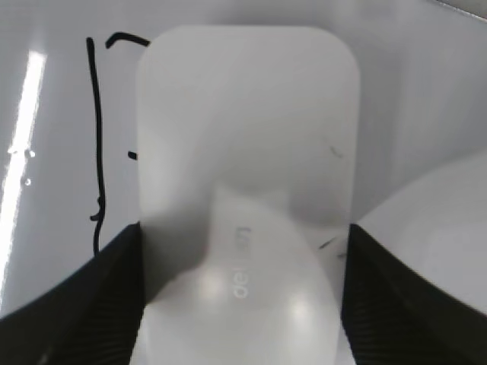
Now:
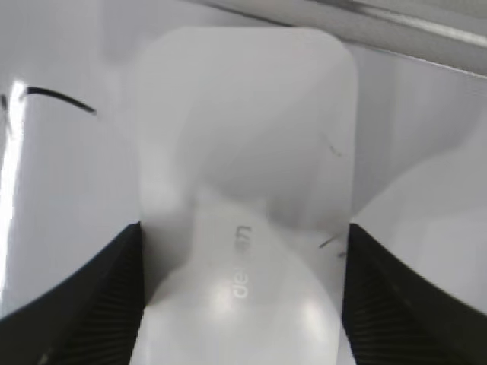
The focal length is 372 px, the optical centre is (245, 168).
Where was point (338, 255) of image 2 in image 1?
moved
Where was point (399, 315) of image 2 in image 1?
on the gripper
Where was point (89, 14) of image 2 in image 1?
out of view
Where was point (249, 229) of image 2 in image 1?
moved
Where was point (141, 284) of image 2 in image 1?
on the gripper
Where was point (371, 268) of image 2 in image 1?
on the gripper
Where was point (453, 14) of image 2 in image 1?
out of view
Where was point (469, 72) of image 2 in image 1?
out of view
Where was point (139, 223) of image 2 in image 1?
on the gripper
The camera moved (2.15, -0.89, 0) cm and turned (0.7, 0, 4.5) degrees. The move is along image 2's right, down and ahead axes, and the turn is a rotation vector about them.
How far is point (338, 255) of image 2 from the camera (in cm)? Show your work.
Match in image 1: it moved, so can't triangulate
Depth ≈ 10.7 cm
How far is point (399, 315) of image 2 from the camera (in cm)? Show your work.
Match in image 1: it moves with the camera, so can't triangulate
Depth ≈ 7.5 cm
